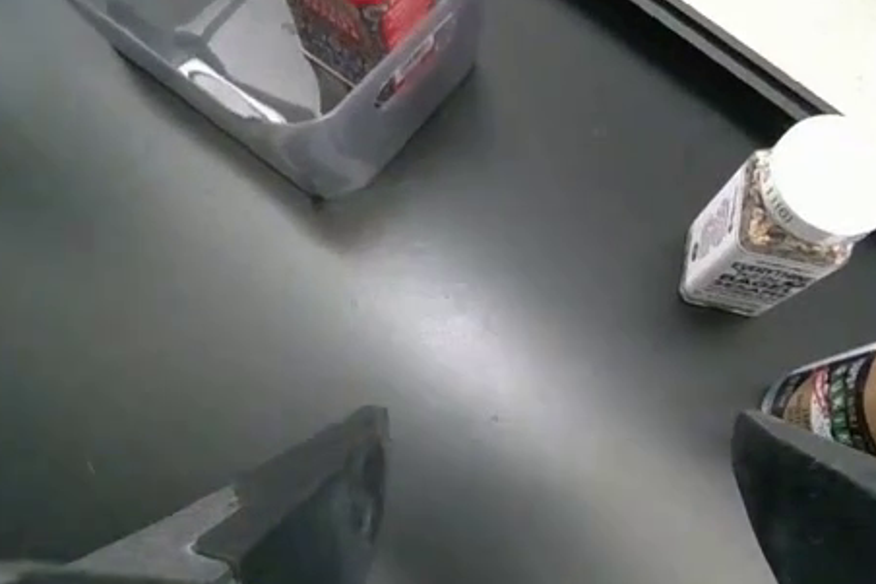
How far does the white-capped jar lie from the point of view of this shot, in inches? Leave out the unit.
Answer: 8.5
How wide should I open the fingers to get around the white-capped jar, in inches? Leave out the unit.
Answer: 2.1
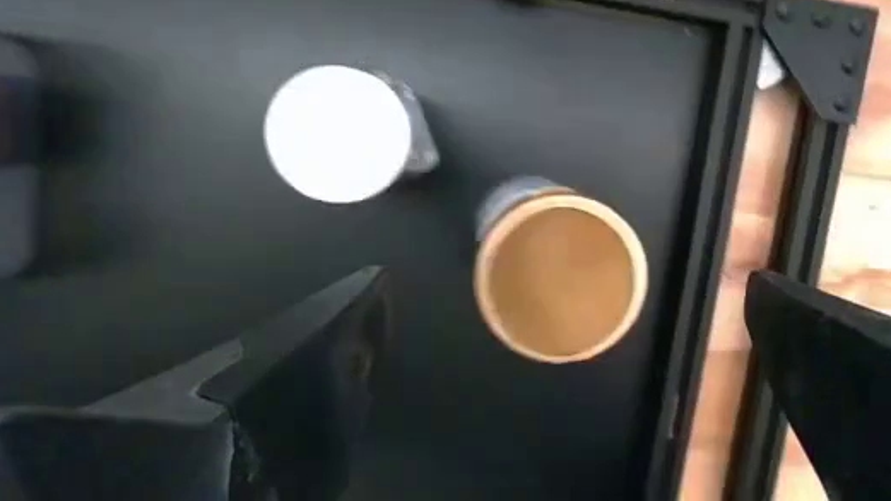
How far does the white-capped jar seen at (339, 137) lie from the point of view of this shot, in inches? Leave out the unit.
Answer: 7.4
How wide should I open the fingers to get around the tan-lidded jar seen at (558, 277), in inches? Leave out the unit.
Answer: 2.4
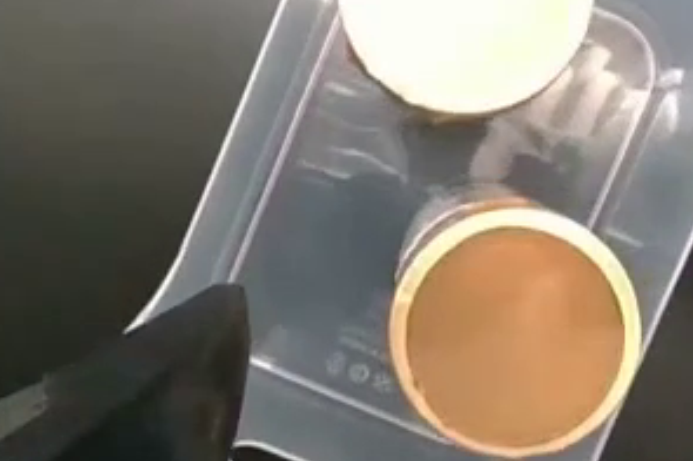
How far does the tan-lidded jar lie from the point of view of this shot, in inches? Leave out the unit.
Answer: 6.7
